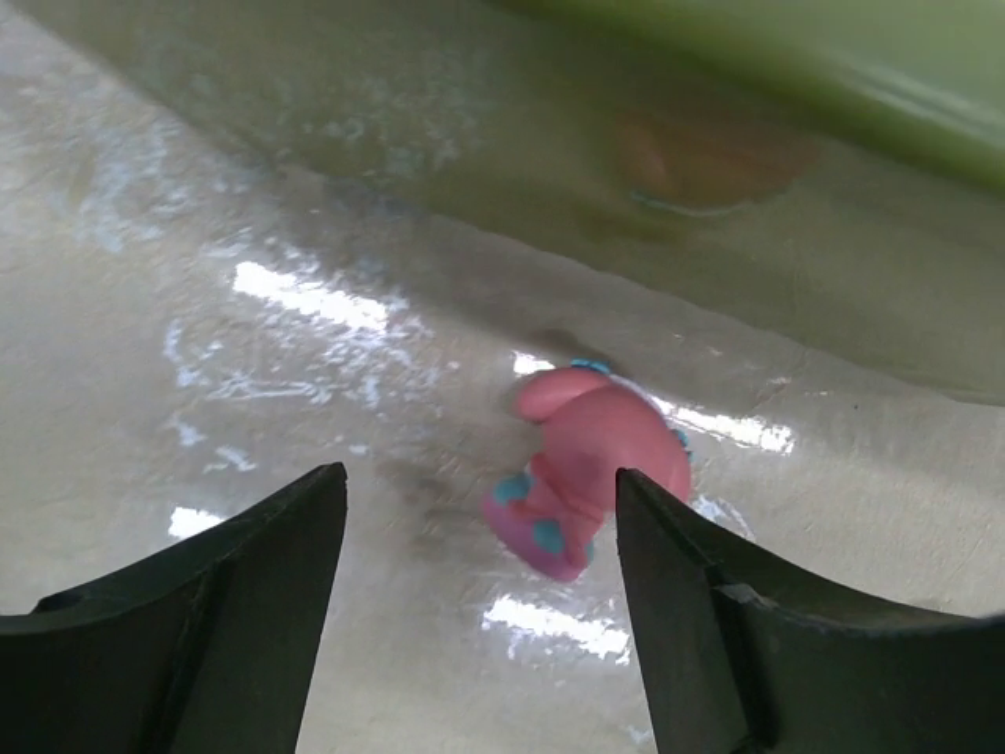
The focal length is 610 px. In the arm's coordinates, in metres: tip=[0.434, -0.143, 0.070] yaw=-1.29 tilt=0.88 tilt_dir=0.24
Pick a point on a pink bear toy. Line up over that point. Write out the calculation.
Pink bear toy: pixel (602, 428)
Where the gripper would land: (476, 462)
Offset right in the image ~ 0.034 m
Offset up in the image ~ 0.012 m
Image right, in the arm's axes = (cos(yaw), sin(yaw)) = (cos(-1.29), sin(-1.29)) = (0.277, -0.961)
Image up, in the arm's axes = (-sin(yaw), cos(yaw)) = (0.961, 0.277)
Move = offset right * image right + offset up * image up = 0.034 * (0.277, -0.961) + 0.012 * (0.961, 0.277) = (0.021, -0.029) m
Goal = tip + move = (0.434, -0.143) + (0.021, -0.029) = (0.455, -0.172) m
Distance to move = sqrt(0.021**2 + (-0.029)**2) = 0.036 m
Lined up before moving (within 0.02 m)? 0.036 >= 0.02, so no
